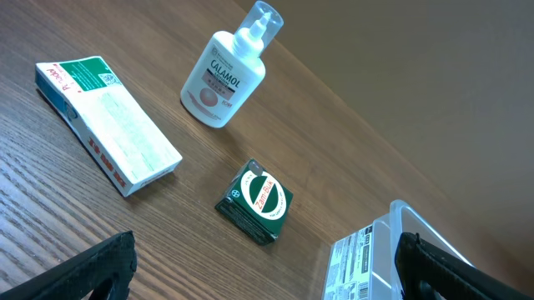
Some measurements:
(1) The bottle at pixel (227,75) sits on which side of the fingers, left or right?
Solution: left
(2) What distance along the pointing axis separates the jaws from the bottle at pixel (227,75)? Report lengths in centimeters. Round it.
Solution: 19 centimeters
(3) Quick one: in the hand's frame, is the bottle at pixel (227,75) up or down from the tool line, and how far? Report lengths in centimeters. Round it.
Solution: up by 2 centimeters
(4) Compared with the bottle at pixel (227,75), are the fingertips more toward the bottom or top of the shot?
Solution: bottom
